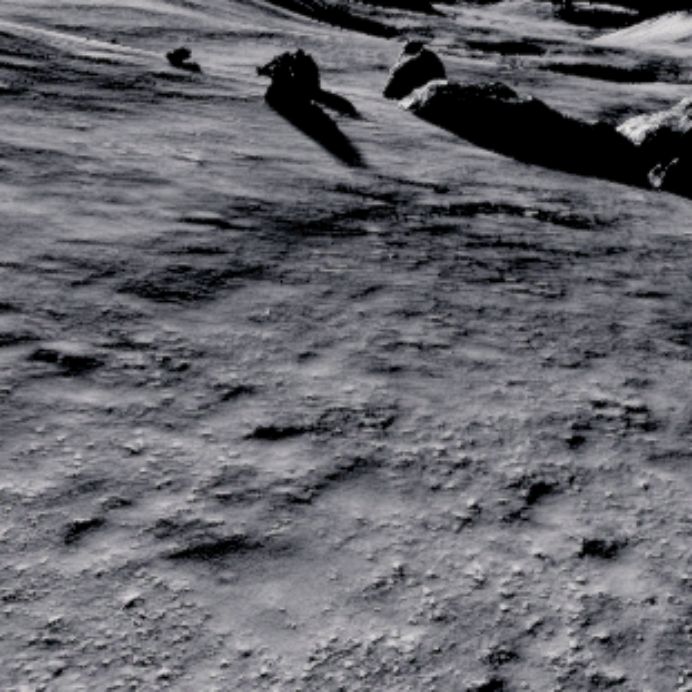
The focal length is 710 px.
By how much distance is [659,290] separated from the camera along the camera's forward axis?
14429 mm

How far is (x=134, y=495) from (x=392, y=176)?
13.5 metres

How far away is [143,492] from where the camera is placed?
8131 mm

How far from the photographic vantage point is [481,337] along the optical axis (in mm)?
11912

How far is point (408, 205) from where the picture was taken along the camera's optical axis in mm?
17655

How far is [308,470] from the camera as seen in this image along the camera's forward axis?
8.58m

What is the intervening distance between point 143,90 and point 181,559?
20.8 m

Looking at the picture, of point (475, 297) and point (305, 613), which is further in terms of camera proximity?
point (475, 297)

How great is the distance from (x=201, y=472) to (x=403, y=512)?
2.28m

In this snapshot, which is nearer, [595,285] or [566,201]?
[595,285]

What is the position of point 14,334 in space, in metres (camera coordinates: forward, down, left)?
(10.84, -0.23, 4.42)

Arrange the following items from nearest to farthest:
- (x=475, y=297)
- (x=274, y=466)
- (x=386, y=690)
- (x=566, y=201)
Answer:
(x=386, y=690)
(x=274, y=466)
(x=475, y=297)
(x=566, y=201)

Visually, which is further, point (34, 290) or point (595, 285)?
point (595, 285)

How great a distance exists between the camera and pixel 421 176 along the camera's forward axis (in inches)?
784

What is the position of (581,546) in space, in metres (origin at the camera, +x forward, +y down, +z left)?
(7.68, 2.17, -2.60)

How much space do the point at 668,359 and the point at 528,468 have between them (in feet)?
15.0

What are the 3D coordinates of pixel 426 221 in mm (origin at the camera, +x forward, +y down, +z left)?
(16767, -3016, -1974)

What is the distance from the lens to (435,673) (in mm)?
6291

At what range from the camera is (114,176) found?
56.0 feet

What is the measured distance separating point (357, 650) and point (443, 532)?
1718mm

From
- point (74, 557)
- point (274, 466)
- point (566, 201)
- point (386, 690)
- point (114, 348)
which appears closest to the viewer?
point (386, 690)

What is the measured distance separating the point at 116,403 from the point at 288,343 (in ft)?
8.69

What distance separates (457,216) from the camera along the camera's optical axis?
681 inches
